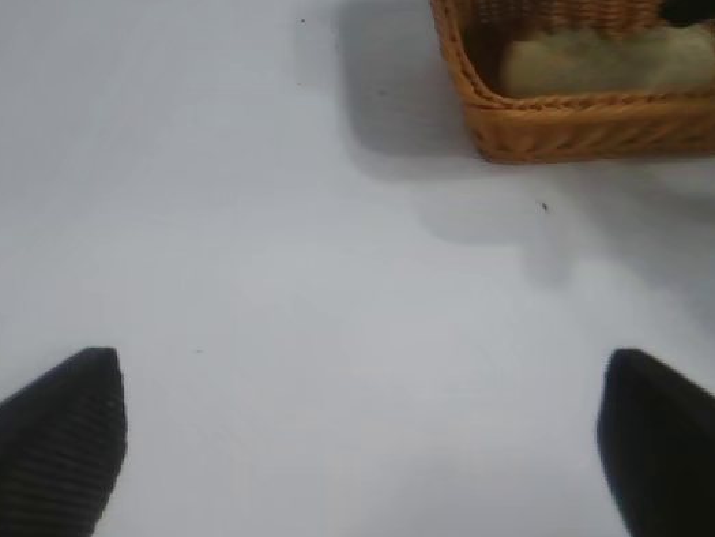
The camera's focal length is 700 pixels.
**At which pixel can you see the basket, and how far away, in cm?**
(579, 128), 42.1cm

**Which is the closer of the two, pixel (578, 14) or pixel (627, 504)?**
Pixel (627, 504).

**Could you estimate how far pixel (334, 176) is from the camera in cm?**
47.3cm.

